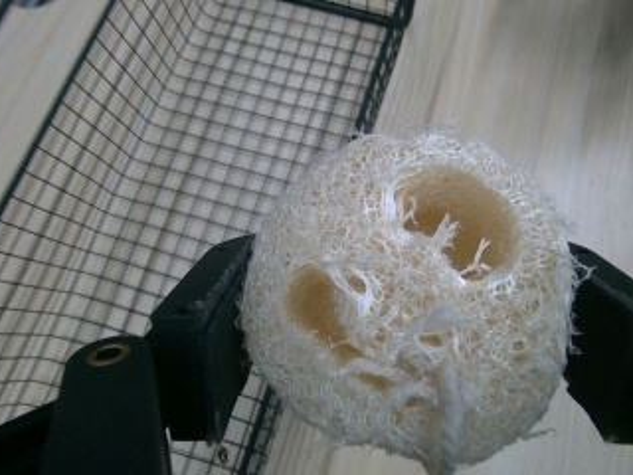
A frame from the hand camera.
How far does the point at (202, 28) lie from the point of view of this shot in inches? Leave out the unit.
12.5

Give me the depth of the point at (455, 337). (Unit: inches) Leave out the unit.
2.6

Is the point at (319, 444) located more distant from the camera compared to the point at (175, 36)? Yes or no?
no

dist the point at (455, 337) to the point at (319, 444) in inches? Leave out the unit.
7.8

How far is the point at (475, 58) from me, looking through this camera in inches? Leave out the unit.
11.3

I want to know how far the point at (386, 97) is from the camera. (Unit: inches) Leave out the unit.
11.3

